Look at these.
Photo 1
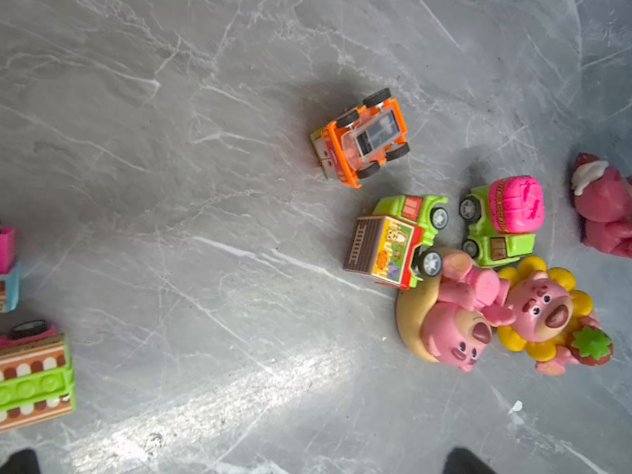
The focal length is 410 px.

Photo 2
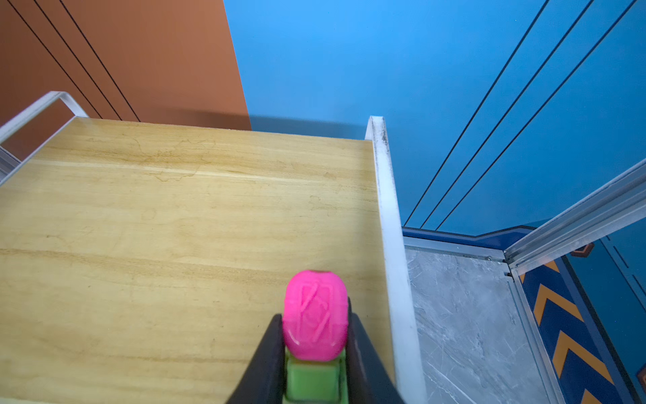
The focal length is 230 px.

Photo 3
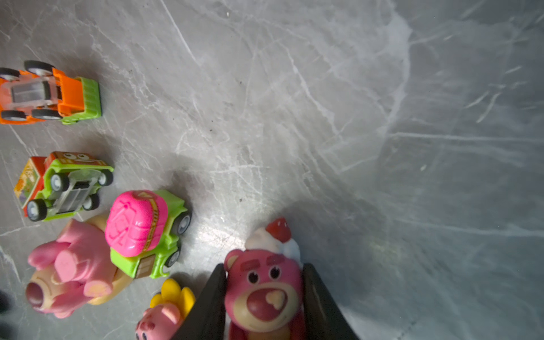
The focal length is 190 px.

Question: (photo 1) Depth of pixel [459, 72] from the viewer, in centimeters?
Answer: 26.6 cm

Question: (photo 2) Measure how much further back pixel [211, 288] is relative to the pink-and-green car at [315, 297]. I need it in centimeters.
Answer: 5.0 cm

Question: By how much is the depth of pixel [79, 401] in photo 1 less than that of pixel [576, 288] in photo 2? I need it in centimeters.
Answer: 25.6 cm

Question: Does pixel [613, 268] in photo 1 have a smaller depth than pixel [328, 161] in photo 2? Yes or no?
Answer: no

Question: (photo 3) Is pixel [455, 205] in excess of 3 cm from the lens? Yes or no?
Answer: yes

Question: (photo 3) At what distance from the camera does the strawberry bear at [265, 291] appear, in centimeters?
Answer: 7.6 cm

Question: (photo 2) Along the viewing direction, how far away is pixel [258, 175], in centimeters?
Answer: 18.4 cm

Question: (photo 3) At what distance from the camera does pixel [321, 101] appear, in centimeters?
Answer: 10.0 cm

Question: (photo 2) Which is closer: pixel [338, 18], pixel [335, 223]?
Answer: pixel [335, 223]

